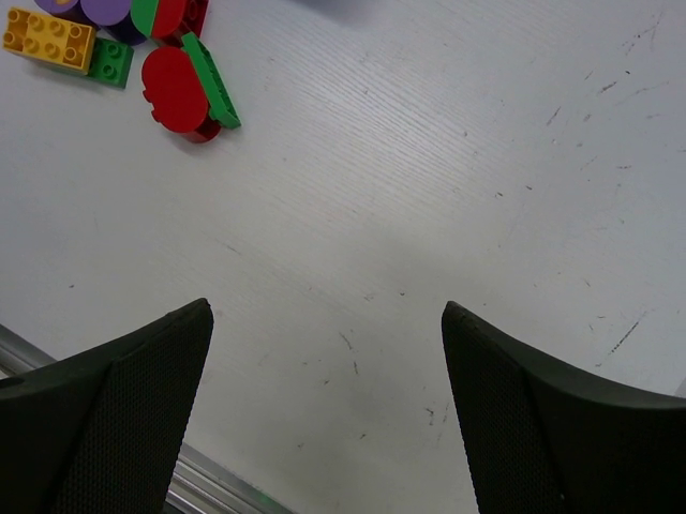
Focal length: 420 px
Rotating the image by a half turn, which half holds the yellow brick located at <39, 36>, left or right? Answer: Right
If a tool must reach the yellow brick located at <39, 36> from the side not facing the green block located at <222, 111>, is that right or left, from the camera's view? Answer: Left
